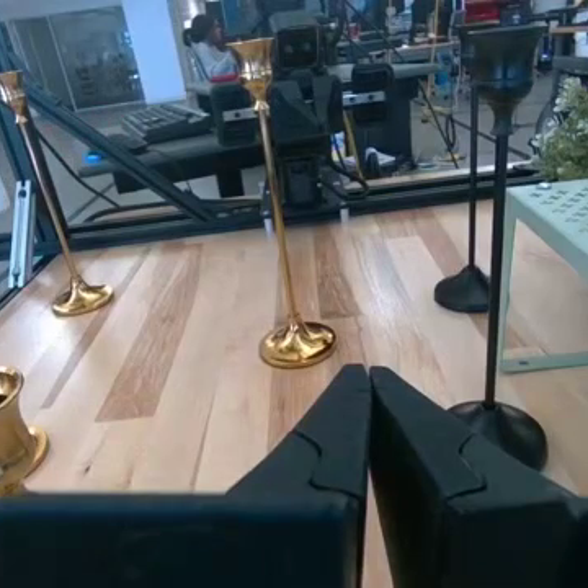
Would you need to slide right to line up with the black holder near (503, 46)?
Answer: yes
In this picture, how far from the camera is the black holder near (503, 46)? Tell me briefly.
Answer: 8.5 inches from the camera.
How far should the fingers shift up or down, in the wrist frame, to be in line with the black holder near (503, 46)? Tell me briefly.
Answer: 3.0 inches up.
